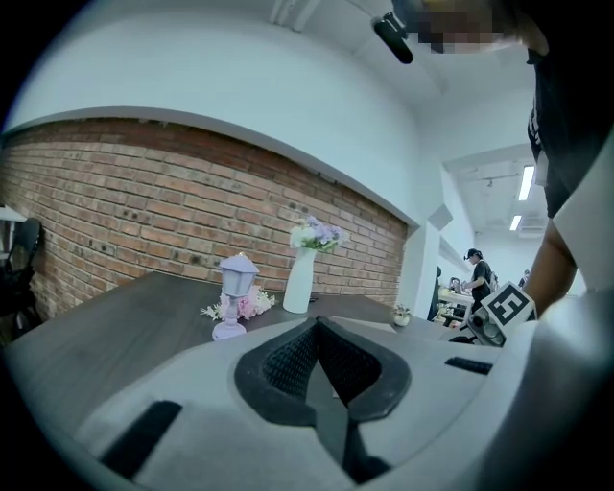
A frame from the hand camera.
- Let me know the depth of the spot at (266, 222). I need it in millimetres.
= 668
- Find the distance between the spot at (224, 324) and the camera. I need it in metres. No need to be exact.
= 0.26
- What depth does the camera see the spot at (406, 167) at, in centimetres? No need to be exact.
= 102
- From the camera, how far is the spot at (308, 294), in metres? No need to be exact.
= 0.52
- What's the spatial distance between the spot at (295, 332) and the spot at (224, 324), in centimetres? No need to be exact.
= 28
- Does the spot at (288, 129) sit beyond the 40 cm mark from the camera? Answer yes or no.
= yes
